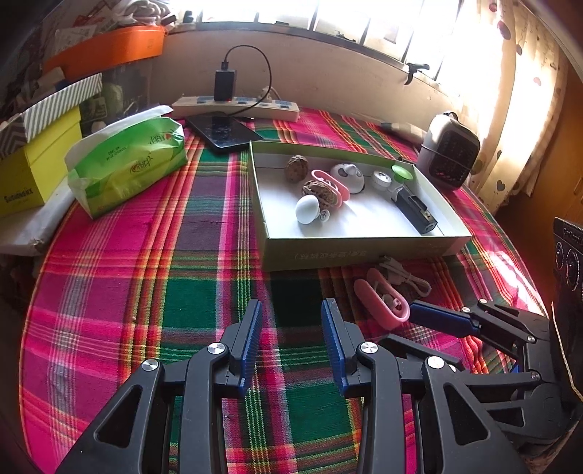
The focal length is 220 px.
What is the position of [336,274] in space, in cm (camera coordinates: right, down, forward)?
(3.6, 2.1, 17.4)

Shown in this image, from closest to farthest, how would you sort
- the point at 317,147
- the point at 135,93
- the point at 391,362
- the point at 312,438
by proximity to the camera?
the point at 391,362, the point at 312,438, the point at 317,147, the point at 135,93

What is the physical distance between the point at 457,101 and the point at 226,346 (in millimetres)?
899

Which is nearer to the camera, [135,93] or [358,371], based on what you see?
[358,371]

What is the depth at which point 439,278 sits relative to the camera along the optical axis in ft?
0.641

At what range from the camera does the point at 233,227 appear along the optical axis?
18.5 cm

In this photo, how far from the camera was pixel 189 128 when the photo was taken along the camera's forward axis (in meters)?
0.304

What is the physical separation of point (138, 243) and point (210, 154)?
15.5 cm

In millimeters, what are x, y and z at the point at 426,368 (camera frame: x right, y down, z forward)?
(48, 43, 61)

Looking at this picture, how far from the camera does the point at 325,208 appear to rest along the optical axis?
207mm

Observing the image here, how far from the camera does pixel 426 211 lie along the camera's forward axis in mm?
233

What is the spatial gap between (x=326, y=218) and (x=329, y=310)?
113 mm

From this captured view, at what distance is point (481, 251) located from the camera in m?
0.250

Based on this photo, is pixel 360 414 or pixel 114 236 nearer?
pixel 360 414

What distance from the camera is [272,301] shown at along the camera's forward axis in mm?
150

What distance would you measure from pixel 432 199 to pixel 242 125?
11.88 inches

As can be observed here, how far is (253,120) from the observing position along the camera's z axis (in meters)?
0.360

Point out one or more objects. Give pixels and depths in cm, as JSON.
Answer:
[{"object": "pink clip", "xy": [381, 303], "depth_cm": 14.8}, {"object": "small heater", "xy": [450, 153], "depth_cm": 29.3}, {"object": "green tissue pack", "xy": [128, 160], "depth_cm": 16.8}, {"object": "phone", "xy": [226, 133], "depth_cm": 28.4}, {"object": "box", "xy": [350, 252], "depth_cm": 16.3}, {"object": "power strip", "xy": [237, 106], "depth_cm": 34.9}]
